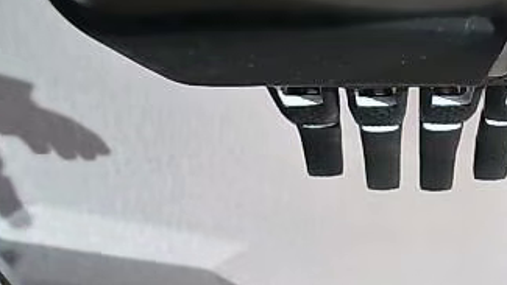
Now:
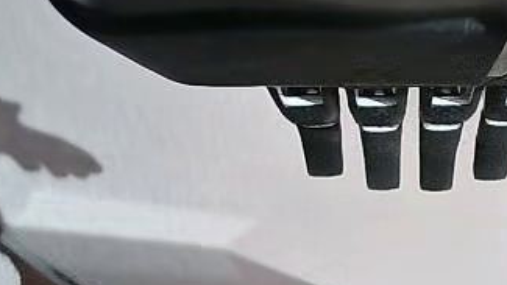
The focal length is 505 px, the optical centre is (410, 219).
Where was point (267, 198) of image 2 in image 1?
[259, 222]
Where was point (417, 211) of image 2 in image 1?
[411, 241]
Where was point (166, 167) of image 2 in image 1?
[159, 187]
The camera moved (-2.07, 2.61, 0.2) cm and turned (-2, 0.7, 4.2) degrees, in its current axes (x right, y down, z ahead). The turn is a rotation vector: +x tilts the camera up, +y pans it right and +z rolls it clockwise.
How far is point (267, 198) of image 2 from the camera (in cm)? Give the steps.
Same point in image 1: (259, 222)
Lens distortion: small
With the camera's turn undone = (259, 222) rotated by (2, -0.7, -4.2) degrees = (252, 216)
Parallax in y = 216 - 198 = 18 px
Pixels from centre = 216 - 219 = -3 px
Depth = (focal length * move down - pixels from centre * move ahead) / parallax = (505 * 2.61 - (-3) * 0.2) / 18 = (1318.05 - (-0.6)) / 18 = 1318.65 / 18 = 73.3 cm
